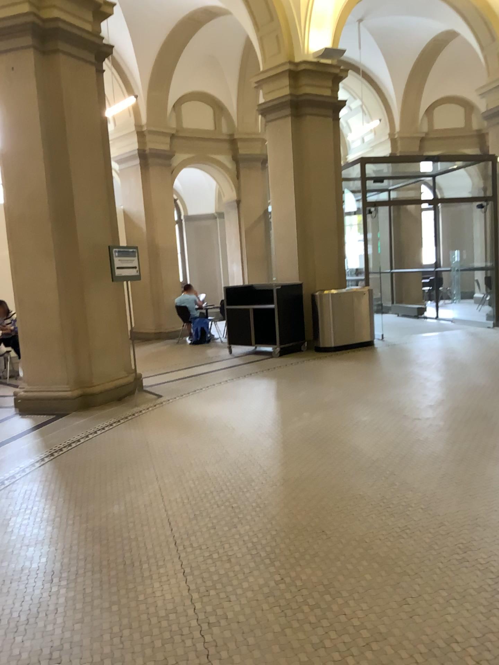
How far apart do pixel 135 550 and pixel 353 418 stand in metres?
2.58

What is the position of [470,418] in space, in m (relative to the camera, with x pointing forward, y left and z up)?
(4.69, -1.86, -0.74)

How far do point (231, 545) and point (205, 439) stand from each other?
1.88 meters

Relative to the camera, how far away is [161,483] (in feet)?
12.6

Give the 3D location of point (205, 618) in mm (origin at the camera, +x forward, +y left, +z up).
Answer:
(2334, 190, -1210)

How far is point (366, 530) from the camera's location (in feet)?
9.81

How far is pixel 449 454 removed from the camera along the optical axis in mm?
3967

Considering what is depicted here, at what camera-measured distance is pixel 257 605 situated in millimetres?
2396

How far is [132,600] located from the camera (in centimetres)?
250

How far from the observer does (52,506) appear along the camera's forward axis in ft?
11.7

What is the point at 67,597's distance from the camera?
8.38 ft

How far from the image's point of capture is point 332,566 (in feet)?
8.71

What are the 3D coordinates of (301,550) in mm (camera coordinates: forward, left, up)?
(2822, -259, -1120)

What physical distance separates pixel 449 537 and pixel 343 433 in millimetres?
1775

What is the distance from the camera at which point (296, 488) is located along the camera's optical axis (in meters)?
3.61

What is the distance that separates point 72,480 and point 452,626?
275 cm
